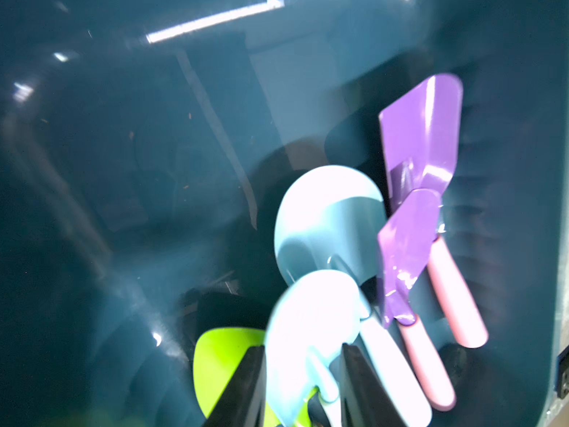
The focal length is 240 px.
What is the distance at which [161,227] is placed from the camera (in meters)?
0.12

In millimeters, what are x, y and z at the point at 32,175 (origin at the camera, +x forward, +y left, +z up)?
(102, 97, 14)

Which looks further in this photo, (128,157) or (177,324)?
(177,324)

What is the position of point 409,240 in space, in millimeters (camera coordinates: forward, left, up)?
(151, -81, -16)

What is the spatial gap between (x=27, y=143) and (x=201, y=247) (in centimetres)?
7.5

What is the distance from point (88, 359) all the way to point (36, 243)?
0.05 meters

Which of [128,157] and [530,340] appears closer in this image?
[128,157]

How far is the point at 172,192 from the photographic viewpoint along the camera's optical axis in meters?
0.12

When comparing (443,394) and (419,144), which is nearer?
(419,144)

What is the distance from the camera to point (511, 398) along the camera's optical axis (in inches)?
7.54

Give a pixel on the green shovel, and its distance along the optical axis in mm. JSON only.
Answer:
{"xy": [218, 358], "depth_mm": 123}

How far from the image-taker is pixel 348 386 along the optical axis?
2.98 inches

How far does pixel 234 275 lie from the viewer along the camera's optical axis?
0.456 ft

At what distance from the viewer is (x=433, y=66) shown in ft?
0.47

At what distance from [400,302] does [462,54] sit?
149 mm

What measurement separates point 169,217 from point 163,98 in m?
0.05

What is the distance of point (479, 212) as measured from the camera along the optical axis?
162mm

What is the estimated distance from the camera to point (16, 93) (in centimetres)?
9.6
